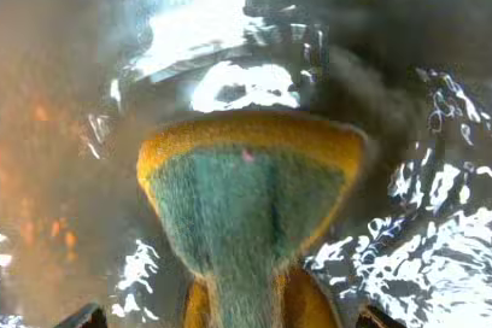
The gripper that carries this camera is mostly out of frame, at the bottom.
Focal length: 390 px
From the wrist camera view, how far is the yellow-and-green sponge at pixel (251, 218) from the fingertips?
Estimated at 3.0 cm.
